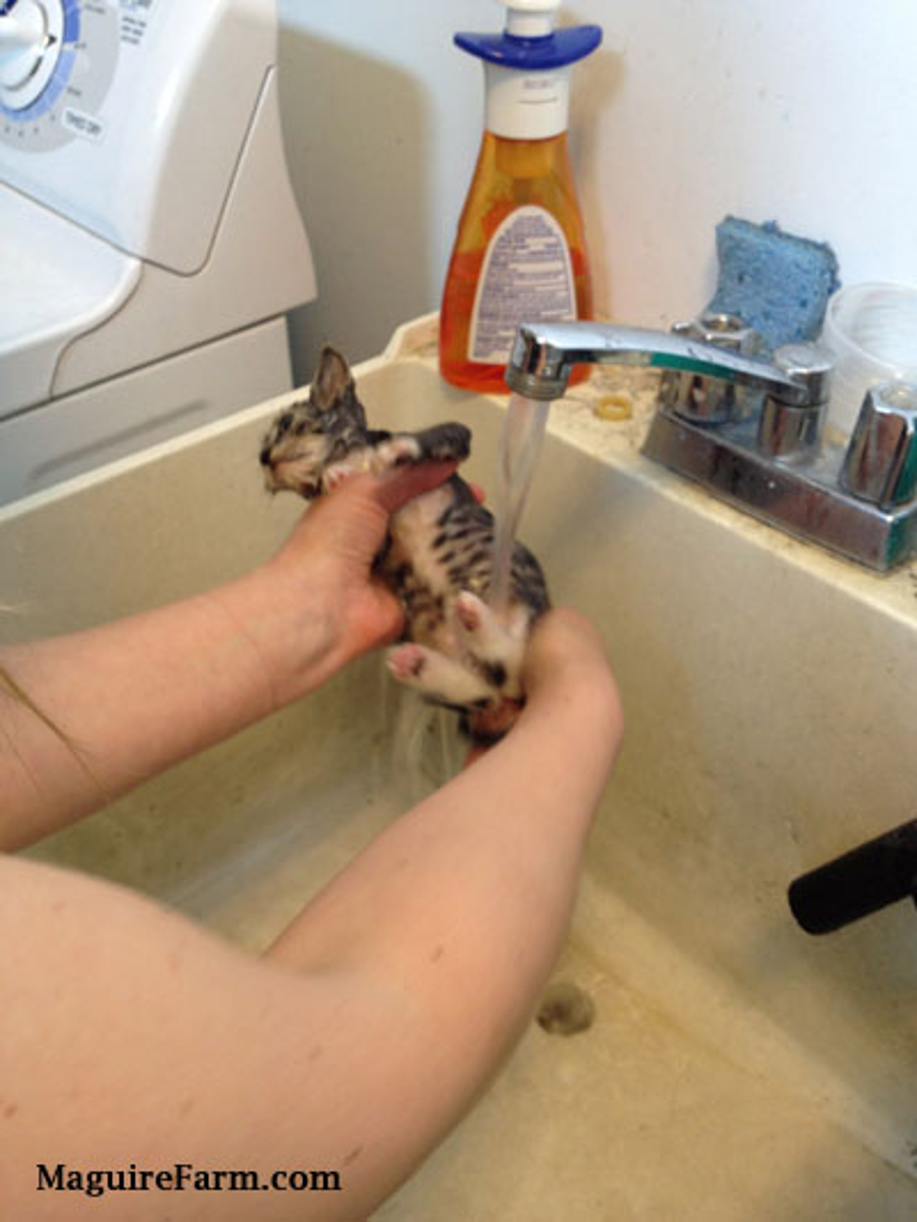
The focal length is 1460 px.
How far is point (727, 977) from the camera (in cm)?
97.4
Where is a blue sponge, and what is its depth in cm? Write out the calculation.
Position in the image: (773, 280)
Endpoints: (716, 230), (821, 324)
Size in pixels = sqrt((821 - 716)**2 + (324 - 230)**2) = 141 px
True size ~ 8.7 cm
Distance from the camera = focal length * true size / size in pixels = 1460 * 8.7 / 141 = 90.1 cm
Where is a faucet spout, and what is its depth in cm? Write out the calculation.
Position in the image: (638, 347)
Endpoints: (514, 349), (821, 386)
Size in pixels = sqrt((821 - 514)**2 + (386 - 349)**2) = 309 px
True size ~ 15.4 cm
Distance from the camera = focal length * true size / size in pixels = 1460 * 15.4 / 309 = 72.8 cm
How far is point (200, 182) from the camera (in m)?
1.027
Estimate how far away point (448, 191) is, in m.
1.109
